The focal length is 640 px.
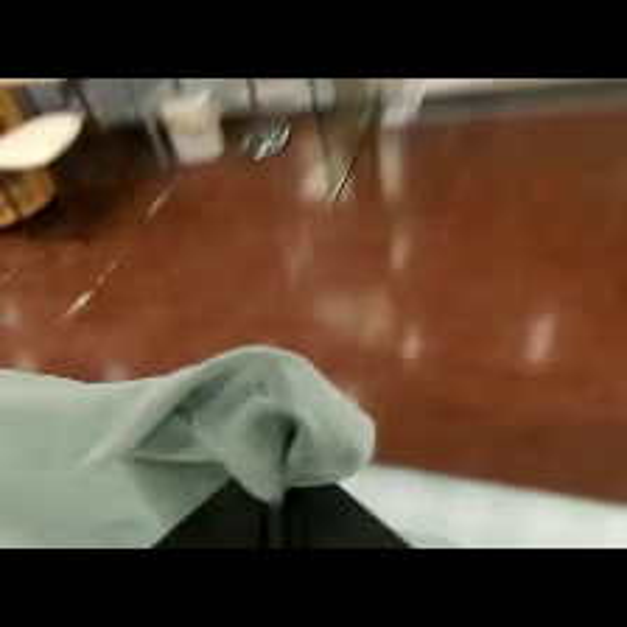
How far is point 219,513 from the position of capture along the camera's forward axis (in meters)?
0.148
